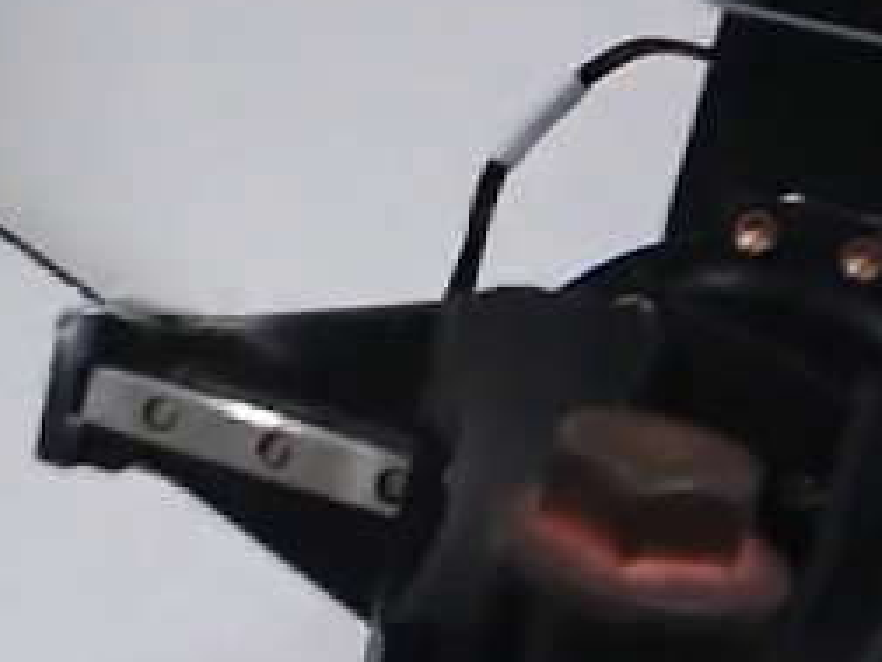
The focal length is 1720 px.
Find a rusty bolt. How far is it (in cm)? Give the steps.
Position in the image: (659, 485)
Endpoints: (546, 467), (755, 509)
Span in pixels = sqrt((755 - 546)^2 + (509 - 467)^2) = 213 px
Physical span: about 1.6 cm
Depth = focal length * physical span / span in pixels = 1720 * 1.6 / 213 = 12.9 cm
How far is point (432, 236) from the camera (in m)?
0.79
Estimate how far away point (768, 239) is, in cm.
19.7
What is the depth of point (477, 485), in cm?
14.2
